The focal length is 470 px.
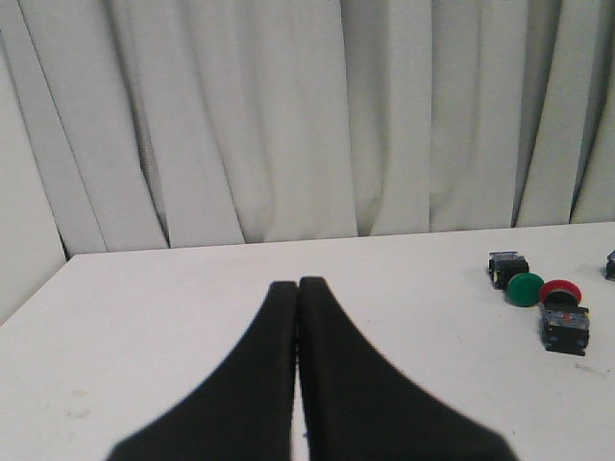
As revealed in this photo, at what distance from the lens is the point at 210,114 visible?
0.642 meters

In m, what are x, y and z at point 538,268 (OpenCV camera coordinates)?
(0.324, 0.083, 0.667)

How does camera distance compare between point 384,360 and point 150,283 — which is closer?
point 384,360

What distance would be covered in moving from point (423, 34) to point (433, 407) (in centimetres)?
58.2

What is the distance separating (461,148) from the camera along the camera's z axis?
646mm

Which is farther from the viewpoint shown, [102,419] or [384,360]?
[102,419]

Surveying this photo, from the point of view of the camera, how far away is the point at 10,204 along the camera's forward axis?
62.1 cm

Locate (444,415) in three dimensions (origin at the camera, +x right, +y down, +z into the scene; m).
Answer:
(0.018, 0.028, 0.064)

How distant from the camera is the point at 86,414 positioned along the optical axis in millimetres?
435

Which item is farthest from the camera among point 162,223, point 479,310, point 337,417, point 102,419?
point 162,223

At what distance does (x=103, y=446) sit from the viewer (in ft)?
1.310

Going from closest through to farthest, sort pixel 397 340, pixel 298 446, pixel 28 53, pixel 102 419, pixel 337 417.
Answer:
pixel 337 417 < pixel 298 446 < pixel 102 419 < pixel 397 340 < pixel 28 53

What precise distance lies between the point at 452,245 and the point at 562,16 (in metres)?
0.330

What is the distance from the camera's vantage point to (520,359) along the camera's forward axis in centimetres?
47.7

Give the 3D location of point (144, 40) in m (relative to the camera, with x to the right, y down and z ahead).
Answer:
(-0.204, -0.210, 0.592)

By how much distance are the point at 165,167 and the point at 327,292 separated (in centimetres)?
59.2

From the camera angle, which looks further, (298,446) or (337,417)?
(298,446)

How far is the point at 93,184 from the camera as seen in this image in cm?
68.4

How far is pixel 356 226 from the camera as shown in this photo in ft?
2.318

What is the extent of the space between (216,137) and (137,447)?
62.0cm

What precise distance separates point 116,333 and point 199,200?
219 millimetres

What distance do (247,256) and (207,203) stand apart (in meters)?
0.101

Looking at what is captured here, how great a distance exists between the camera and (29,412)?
0.442 metres
